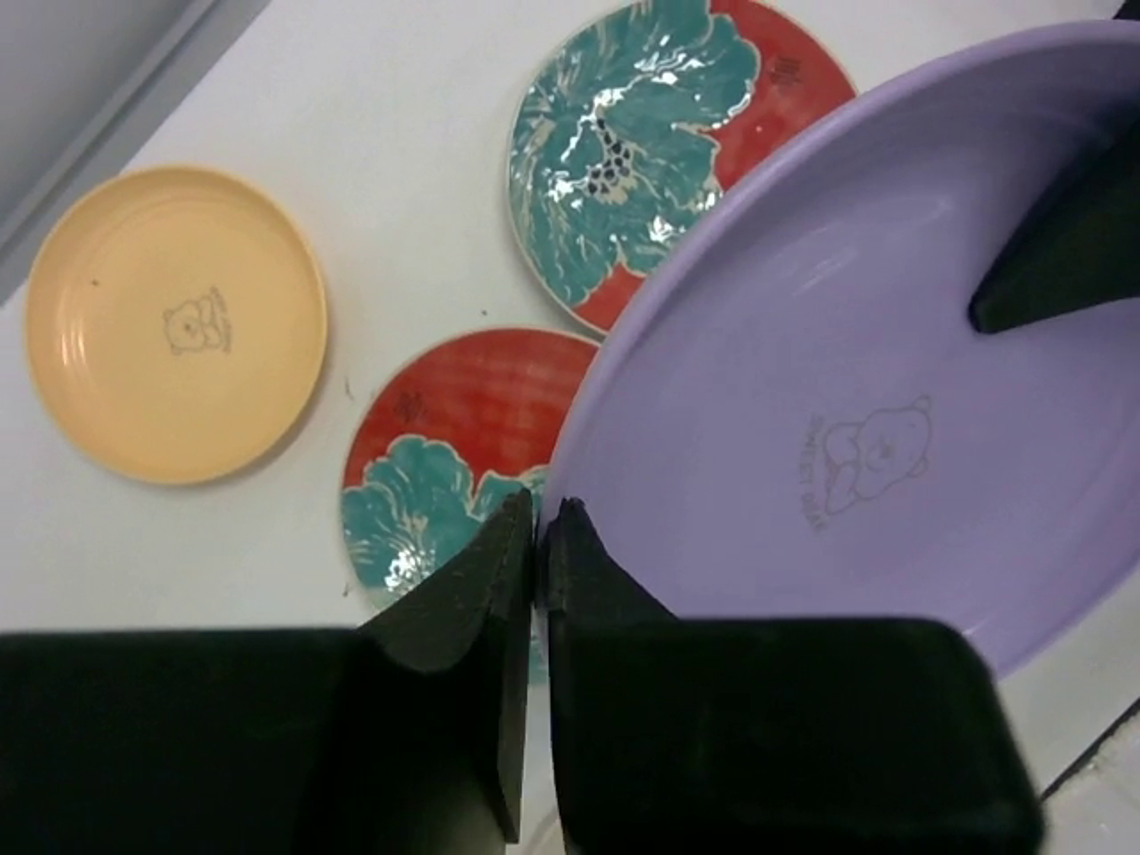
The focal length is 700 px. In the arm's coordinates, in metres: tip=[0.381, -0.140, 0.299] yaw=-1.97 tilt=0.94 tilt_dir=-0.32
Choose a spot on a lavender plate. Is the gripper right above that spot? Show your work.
Lavender plate: pixel (797, 437)
Where the gripper would land: (615, 486)
Error right in the image ~ 0.059 m
Error up in the image ~ 0.018 m
Image right, in the arm's axes = (cos(yaw), sin(yaw)) = (cos(-1.97), sin(-1.97)) = (-0.389, -0.921)
Image up, in the arm's axes = (-sin(yaw), cos(yaw)) = (0.921, -0.389)
Move = error right * image right + error up * image up = 0.059 * (-0.389, -0.921) + 0.018 * (0.921, -0.389) = (-0.006, -0.061) m
Target = tip + move = (0.381, -0.140) + (-0.006, -0.061) = (0.375, -0.201) m
Distance to move = sqrt((-0.006)**2 + (-0.061)**2) = 0.061 m
Lined up (within 0.02 m)? 0.061 >= 0.02, so no
